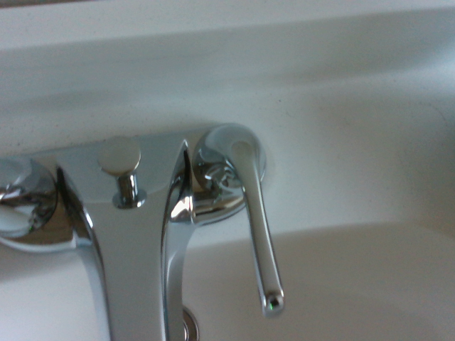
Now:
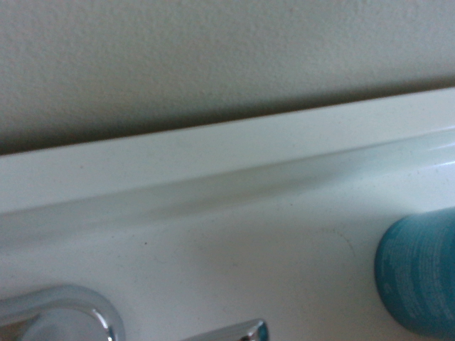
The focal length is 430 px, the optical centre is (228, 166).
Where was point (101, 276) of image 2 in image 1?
[247, 121]
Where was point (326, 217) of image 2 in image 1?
[424, 93]
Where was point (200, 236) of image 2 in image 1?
[320, 99]
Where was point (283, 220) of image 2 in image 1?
[387, 93]
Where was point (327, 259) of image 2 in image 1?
[423, 126]
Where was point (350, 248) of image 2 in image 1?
[443, 119]
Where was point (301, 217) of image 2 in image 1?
[402, 92]
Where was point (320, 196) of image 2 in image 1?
[420, 76]
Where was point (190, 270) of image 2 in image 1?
[312, 123]
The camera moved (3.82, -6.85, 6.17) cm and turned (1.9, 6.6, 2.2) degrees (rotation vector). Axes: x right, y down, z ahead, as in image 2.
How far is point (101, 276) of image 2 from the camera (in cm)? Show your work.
Match in image 1: (247, 121)
Lens distortion: small
Corrected for the turn = (247, 121) rotated by (-1.9, -6.6, -2.2) degrees = (196, 136)
Shift in y = 136 - 276 = -140 px
Pixels from centre = 136 - 166 = -30 px
Depth = (focal length × move down - pixels from centre × move ahead) / shift = (430 × (-6.85) - (-30) × 6.17) / (-140) = (-2945.5 - (-185.1)) / (-140) = -2760.4 / (-140) = 19.7 cm
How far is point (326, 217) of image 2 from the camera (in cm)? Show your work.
Match in image 1: (424, 93)
Lens distortion: small
Corrected for the turn = (424, 93) rotated by (-1.9, -6.6, -2.2) degrees = (364, 104)
Shift in y = 104 - 217 = -113 px
Pixels from centre = 104 - 166 = -62 px
Depth = (focal length × move down - pixels from centre × move ahead) / shift = (430 × (-6.85) - (-62) × 6.17) / (-113) = (-2945.5 - (-382.54)) / (-113) = -2562.96 / (-113) = 22.7 cm
